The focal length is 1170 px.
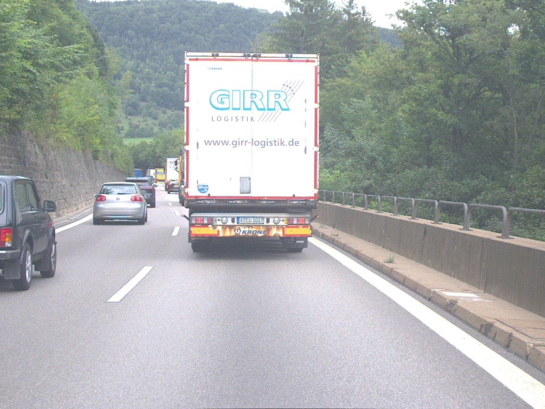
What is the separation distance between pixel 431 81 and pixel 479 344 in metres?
37.1

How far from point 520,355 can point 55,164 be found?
35835mm

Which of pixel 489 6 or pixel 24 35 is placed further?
pixel 489 6

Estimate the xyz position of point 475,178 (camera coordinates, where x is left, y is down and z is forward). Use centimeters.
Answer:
(-690, -87, 3973)

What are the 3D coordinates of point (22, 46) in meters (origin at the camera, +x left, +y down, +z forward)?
(6.75, -4.24, 31.55)

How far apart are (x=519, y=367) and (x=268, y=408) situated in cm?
286

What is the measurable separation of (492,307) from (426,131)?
128 feet

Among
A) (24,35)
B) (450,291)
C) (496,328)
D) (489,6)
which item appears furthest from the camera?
(489,6)

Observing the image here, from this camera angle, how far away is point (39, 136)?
41532 mm

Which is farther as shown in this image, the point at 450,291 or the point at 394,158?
the point at 394,158

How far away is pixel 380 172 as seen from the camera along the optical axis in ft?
186

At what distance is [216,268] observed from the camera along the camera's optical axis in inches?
826

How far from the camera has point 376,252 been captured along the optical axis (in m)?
23.2

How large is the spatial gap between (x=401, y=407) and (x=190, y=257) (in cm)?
1568

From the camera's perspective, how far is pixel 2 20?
2820 cm

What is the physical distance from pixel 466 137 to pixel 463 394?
33431 mm

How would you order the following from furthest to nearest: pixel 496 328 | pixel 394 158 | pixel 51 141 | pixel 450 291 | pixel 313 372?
pixel 394 158, pixel 51 141, pixel 450 291, pixel 496 328, pixel 313 372

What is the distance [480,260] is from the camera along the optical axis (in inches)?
633

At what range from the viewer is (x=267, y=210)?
82.9ft

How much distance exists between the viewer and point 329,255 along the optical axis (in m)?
24.6

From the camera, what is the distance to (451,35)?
133ft

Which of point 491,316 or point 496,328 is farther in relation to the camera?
point 491,316

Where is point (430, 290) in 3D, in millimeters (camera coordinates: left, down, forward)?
(-2152, 1162, 15879)
